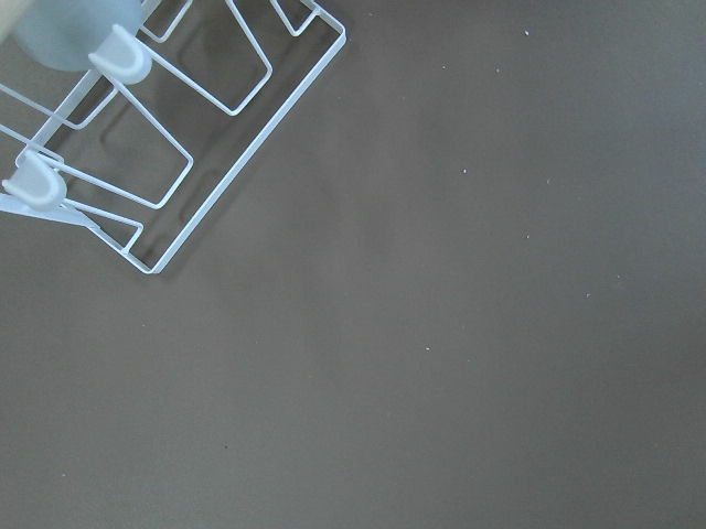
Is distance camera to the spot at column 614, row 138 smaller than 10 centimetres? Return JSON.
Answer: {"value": false}
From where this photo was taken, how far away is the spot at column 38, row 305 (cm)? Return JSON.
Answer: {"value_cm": 38.2}
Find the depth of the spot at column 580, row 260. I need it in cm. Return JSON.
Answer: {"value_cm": 36.9}
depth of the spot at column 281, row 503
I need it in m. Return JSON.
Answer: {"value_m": 0.375}
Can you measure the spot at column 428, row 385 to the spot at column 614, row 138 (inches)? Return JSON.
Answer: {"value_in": 8.8}
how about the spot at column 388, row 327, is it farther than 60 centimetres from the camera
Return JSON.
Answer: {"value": false}
